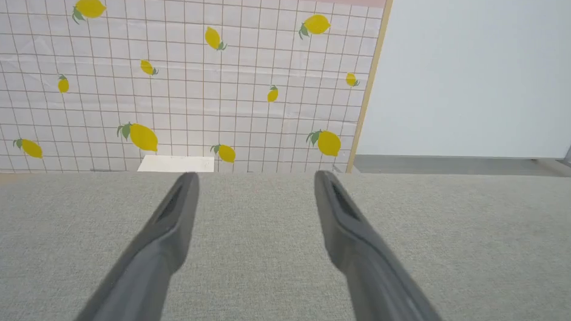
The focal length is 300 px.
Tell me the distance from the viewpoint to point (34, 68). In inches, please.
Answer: 27.5 in
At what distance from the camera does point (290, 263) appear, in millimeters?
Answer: 279 mm
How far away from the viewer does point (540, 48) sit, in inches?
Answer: 47.5 in
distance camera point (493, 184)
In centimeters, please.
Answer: 51.4 cm
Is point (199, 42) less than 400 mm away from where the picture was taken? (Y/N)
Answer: N
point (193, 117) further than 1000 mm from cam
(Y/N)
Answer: N
